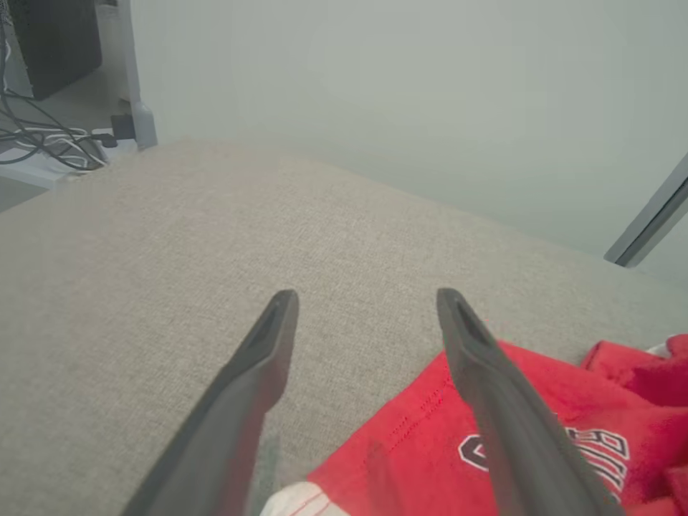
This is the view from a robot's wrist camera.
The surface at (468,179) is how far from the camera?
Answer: 614 mm
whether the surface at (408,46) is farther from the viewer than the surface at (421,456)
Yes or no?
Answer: yes
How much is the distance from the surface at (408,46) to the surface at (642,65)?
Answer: 336 mm
